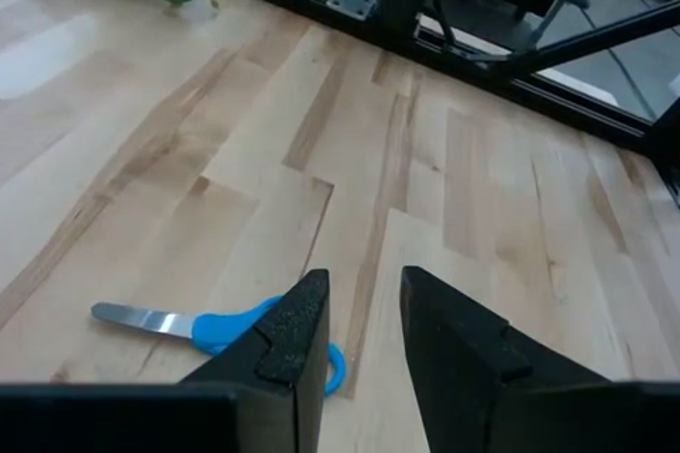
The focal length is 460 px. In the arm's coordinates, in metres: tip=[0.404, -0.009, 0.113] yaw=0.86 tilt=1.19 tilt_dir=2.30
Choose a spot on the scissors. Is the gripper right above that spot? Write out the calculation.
Scissors: pixel (212, 329)
Where the gripper would land: below the image
Offset right in the image ≈ -0.030 m
Offset up in the image ≈ 0.056 m
Image right, in the arm's axes = (cos(yaw), sin(yaw)) = (cos(0.86), sin(0.86)) = (0.652, 0.758)
Image up, in the arm's axes = (-sin(yaw), cos(yaw)) = (-0.758, 0.652)
Move = offset right · image right + offset up · image up = -0.030 · (0.652, 0.758) + 0.056 · (-0.758, 0.652) = (-0.062, 0.014) m
Goal = tip + move = (0.404, -0.009) + (-0.062, 0.014) = (0.342, 0.005) m
Distance to move = √((-0.062)² + 0.014²) = 0.064 m
Lined up (within 0.02 m)? 0.064 ≥ 0.02, so no
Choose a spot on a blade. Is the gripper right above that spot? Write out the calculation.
Blade: pixel (161, 322)
Where the gripper would land: below the image
Offset right in the image ≈ -0.055 m
Offset up in the image ≈ 0.057 m
Image right, in the arm's axes = (cos(yaw), sin(yaw)) = (cos(0.86), sin(0.86)) = (0.652, 0.758)
Image up, in the arm's axes = (-sin(yaw), cos(yaw)) = (-0.758, 0.652)
Move = offset right · image right + offset up · image up = -0.055 · (0.652, 0.758) + 0.057 · (-0.758, 0.652) = (-0.079, -0.005) m
Goal = tip + move = (0.404, -0.009) + (-0.079, -0.005) = (0.325, -0.014) m
Distance to move = √((-0.079)² + (-0.005)²) = 0.079 m
Lined up (within 0.02 m)? 0.079 ≥ 0.02, so no
